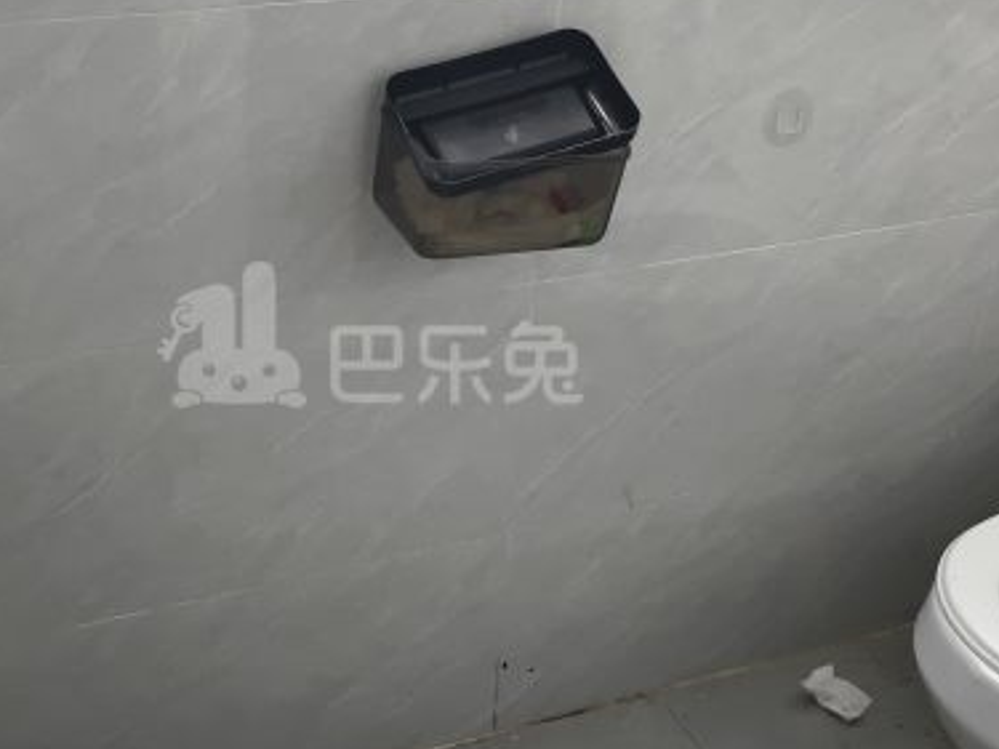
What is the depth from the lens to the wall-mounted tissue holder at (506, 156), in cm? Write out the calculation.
Edge pixels: (375, 139), (635, 139)
True size across the view ≈ 22.9 cm
Apparent size = 635 − 375 = 260 px
Focal length ≈ 1420 px
Distance = focal length × true size / apparent size = 1420 × 22.9 / 260 = 125.1 cm
